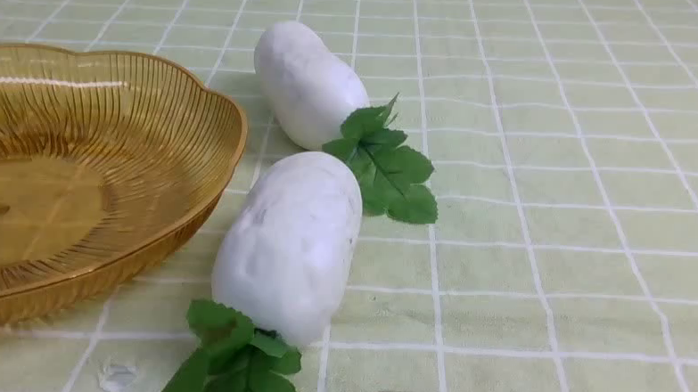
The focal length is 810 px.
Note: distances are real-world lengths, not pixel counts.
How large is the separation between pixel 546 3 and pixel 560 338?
1.492 ft

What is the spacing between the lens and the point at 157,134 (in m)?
0.461

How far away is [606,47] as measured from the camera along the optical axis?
0.636 meters

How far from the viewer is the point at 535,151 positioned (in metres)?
0.487

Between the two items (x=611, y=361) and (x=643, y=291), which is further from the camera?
(x=643, y=291)

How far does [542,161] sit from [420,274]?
5.45 inches

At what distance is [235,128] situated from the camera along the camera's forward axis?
424 millimetres

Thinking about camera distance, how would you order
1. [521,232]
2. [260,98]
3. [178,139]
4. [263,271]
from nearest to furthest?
1. [263,271]
2. [521,232]
3. [178,139]
4. [260,98]

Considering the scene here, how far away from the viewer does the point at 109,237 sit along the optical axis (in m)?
0.397

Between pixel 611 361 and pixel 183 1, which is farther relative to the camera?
pixel 183 1

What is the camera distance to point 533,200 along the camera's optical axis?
439 millimetres

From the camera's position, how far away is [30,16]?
0.676 metres

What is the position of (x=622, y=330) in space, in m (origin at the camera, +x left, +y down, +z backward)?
(-0.118, 0.058, -0.347)

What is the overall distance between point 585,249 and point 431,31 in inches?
12.29

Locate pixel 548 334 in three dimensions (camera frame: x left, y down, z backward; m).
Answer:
(-0.086, 0.059, -0.344)

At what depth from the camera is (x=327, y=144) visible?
0.443 metres

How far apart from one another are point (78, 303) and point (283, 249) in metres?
0.107

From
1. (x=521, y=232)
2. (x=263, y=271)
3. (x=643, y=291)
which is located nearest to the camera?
(x=263, y=271)

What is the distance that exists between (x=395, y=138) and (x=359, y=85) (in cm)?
4.2

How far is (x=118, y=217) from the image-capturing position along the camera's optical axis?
0.413 metres

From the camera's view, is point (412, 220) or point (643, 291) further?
point (412, 220)

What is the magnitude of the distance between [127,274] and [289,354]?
0.081 m

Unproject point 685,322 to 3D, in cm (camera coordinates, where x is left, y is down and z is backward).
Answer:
(-14.7, 5.6, -35.3)
